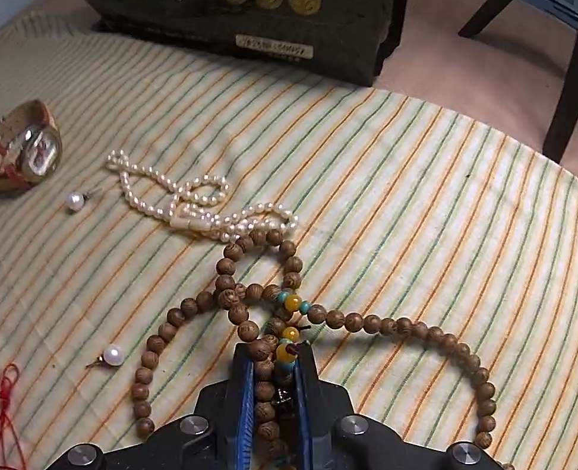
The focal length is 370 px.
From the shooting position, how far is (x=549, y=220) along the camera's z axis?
0.146 metres

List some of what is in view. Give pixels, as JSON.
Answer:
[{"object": "red cord", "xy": [5, 435]}, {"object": "brown wooden bead string", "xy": [404, 325]}, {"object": "white pearl necklace", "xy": [185, 203]}]

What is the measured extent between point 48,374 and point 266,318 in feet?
0.310

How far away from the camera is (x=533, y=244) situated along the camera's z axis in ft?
0.460

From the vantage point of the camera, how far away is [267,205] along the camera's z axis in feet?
0.498

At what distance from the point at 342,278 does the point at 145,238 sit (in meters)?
0.083

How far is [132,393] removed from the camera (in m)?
0.114

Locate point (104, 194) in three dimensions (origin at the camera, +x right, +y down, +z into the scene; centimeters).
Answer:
(-8.8, -2.1, 15.9)

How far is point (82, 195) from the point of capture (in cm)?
15.8

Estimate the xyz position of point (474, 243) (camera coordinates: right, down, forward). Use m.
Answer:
(0.079, 0.003, 0.141)

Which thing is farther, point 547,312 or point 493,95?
point 493,95

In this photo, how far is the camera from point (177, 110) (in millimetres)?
183

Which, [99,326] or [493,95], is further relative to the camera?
[493,95]

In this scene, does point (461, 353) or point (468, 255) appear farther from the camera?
point (468, 255)

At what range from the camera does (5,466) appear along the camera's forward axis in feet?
0.318

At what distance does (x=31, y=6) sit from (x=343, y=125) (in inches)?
17.51

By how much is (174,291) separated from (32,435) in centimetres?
8.9

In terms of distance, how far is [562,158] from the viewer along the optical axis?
0.571 ft
